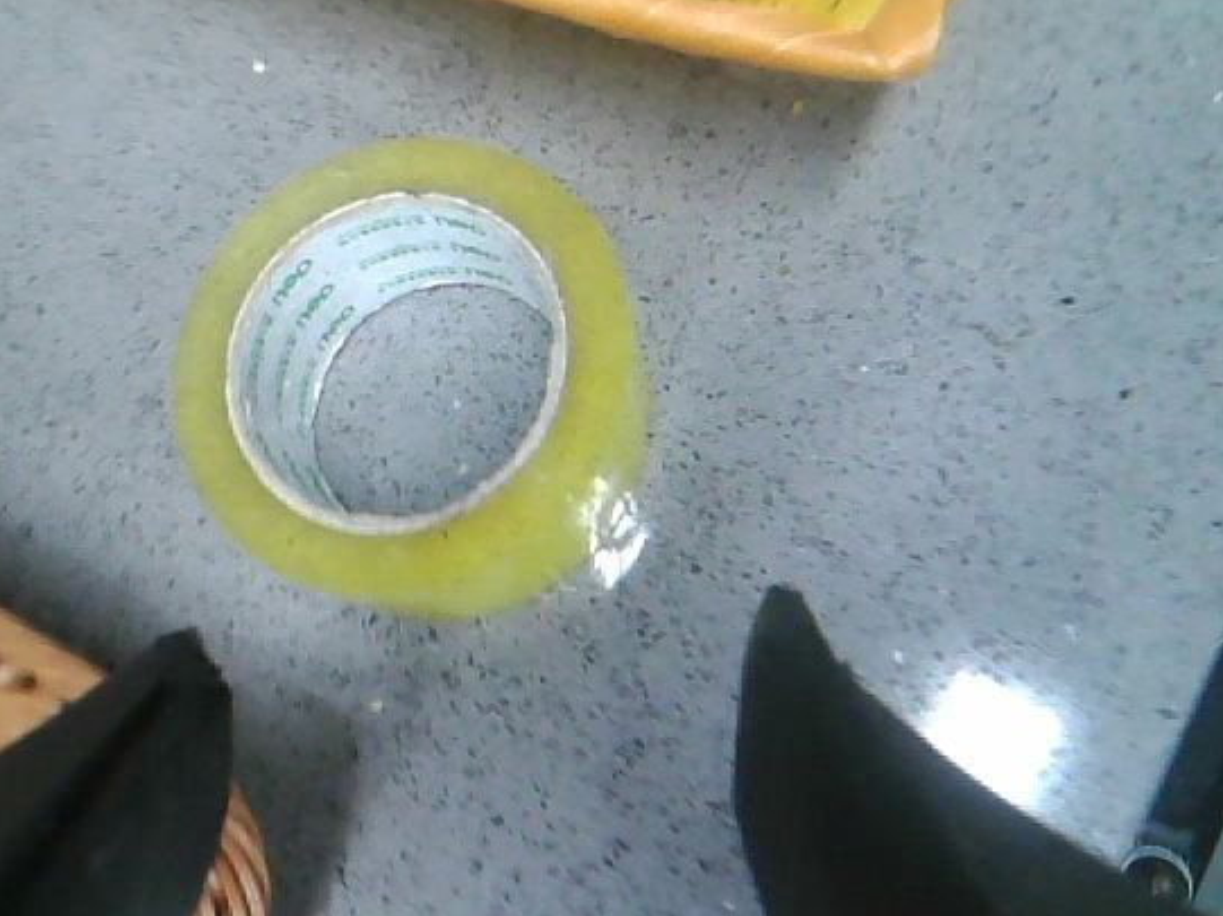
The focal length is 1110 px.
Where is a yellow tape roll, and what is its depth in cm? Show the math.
Pixel: (392, 220)
Endpoints: (412, 141), (412, 611)
Size in the image = 611 - 141 = 470 px
True size ~ 11.3 cm
Depth = focal length * true size / size in the image = 1110 * 11.3 / 470 = 26.7 cm
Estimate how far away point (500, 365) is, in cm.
30.0
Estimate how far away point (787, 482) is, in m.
0.274
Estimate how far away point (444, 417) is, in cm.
30.0
